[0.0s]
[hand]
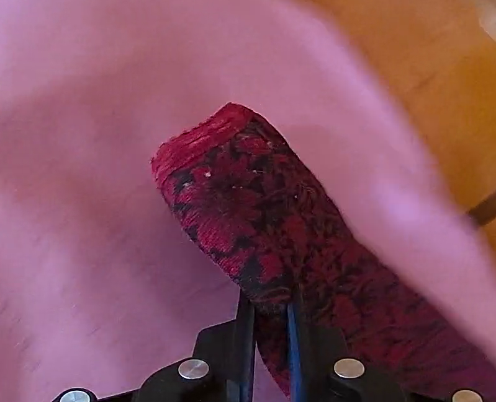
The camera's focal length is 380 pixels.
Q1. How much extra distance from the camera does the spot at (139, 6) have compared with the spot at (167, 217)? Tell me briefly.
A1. Around 63 millimetres, I think.

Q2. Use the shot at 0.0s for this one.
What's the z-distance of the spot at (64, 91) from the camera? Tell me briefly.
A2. Roughly 163 millimetres.

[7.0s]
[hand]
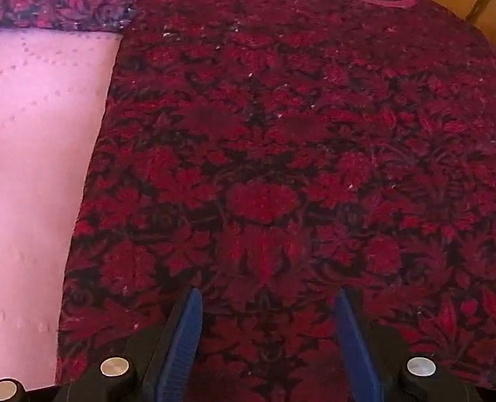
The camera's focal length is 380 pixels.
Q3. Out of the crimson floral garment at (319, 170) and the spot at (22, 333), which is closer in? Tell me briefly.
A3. The spot at (22, 333) is closest.

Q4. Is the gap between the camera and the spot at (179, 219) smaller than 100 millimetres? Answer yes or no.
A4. no

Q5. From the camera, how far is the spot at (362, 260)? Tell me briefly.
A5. The camera is 149 millimetres from the spot at (362, 260).

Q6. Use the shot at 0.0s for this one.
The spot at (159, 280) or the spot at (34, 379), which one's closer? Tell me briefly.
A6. The spot at (34, 379) is nearer.

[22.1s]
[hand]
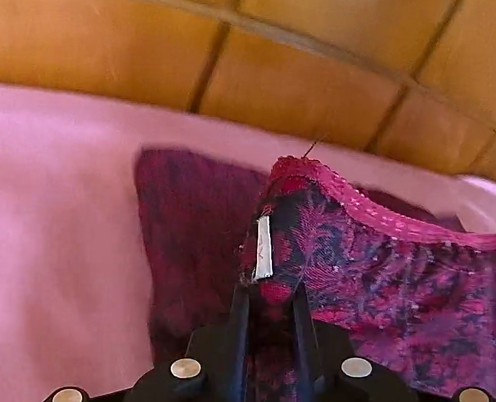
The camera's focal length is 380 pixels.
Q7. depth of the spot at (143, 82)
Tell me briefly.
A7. Looks like 548 millimetres.

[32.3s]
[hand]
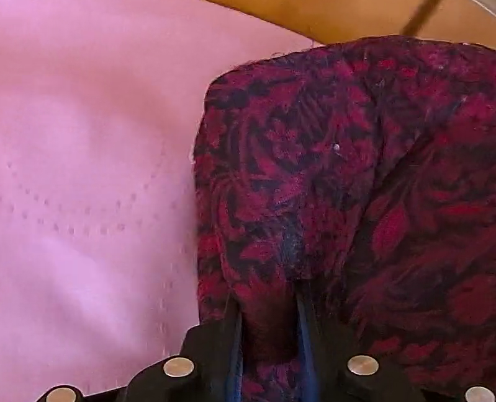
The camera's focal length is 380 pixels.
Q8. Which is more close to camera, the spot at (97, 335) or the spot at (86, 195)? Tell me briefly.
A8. The spot at (97, 335), by the look of it.

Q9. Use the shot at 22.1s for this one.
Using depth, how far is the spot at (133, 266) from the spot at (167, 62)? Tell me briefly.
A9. I'd say 356 millimetres.

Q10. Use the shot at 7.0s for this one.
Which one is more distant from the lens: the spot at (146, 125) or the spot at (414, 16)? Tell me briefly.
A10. The spot at (414, 16) is the farther one.

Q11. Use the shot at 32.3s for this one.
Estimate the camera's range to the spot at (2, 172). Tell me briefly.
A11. The depth is 191 millimetres.

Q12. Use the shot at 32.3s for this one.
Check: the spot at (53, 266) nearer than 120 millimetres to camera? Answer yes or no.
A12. no

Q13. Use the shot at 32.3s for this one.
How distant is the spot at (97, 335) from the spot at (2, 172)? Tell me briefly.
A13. My estimate is 111 millimetres.

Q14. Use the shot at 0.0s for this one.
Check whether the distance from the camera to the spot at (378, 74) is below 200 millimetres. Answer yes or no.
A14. no

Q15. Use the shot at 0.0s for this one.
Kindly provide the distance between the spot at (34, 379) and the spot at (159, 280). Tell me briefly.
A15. approx 64 millimetres

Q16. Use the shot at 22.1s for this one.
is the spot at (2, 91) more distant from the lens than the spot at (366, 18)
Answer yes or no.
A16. no

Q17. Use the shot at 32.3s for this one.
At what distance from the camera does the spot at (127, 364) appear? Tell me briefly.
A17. Around 158 millimetres.

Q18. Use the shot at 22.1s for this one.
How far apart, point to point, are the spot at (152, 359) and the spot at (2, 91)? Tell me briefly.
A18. About 405 millimetres.

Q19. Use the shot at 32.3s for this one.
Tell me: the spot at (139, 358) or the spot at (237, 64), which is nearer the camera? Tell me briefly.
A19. Going with the spot at (139, 358).

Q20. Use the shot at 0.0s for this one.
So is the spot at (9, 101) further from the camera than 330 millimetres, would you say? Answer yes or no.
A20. no

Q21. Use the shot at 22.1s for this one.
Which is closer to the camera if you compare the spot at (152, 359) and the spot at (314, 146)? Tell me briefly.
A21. The spot at (152, 359), I think.

